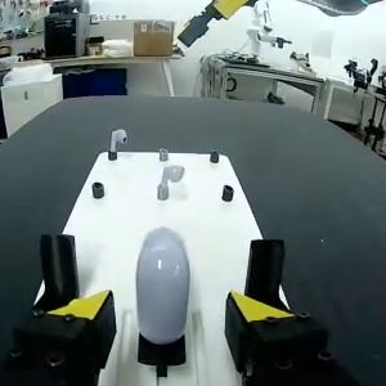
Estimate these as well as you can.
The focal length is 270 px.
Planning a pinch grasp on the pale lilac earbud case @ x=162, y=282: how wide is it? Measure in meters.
Edge to edge, the pale lilac earbud case @ x=162, y=282 spans 0.022 m.

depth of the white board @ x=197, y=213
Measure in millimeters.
The camera is separated from the white board @ x=197, y=213 by 234 mm.

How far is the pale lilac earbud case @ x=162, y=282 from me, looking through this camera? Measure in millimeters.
From the lens, the pale lilac earbud case @ x=162, y=282 is about 105 mm away.

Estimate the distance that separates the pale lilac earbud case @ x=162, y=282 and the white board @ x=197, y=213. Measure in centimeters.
The straight-line distance between the pale lilac earbud case @ x=162, y=282 and the white board @ x=197, y=213 is 13.3 cm.

